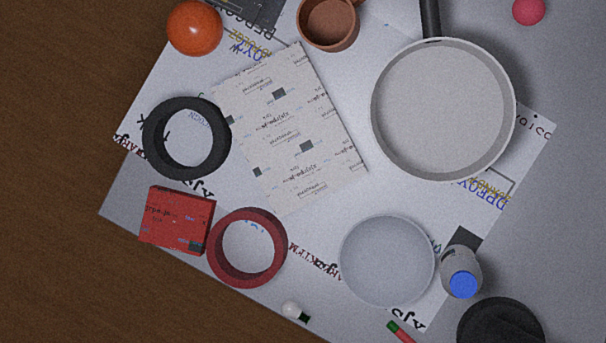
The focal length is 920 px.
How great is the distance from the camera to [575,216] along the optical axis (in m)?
1.15

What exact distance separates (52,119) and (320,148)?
922 mm

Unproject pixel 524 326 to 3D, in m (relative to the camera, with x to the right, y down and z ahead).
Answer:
(0.271, 0.190, 1.136)

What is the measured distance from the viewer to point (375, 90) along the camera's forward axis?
43.51 inches

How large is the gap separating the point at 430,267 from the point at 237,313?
803 mm

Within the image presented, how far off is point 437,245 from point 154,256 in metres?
0.87

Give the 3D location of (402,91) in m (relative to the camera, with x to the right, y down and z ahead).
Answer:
(0.125, -0.100, 1.162)

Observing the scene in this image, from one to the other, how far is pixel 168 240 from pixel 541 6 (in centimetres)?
54.6

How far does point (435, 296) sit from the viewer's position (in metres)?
1.18

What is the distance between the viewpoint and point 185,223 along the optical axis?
3.877 feet

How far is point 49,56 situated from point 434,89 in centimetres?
101.2

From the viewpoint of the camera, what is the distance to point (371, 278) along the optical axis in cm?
118.5

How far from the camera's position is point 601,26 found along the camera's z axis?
1132mm

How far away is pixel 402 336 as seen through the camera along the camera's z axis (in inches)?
46.41

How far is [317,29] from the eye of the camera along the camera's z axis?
1168mm

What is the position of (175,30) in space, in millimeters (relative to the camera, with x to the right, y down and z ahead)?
(-156, -172, 1126)

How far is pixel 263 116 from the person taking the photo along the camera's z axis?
116.0cm

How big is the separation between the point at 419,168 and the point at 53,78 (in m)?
1.00
